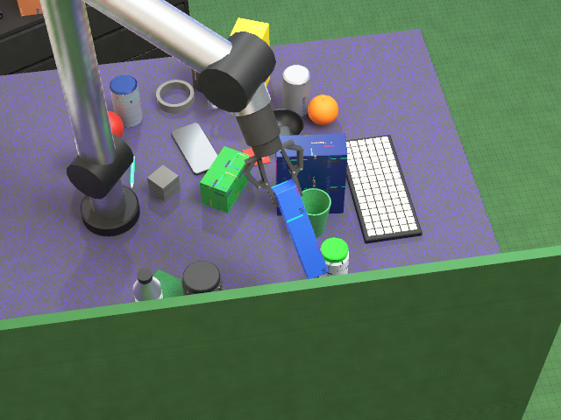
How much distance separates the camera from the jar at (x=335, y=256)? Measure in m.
Approx. 2.11 metres.

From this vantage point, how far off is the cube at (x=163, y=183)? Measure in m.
Approx. 2.30 metres.

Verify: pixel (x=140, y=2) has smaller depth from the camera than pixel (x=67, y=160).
Yes.

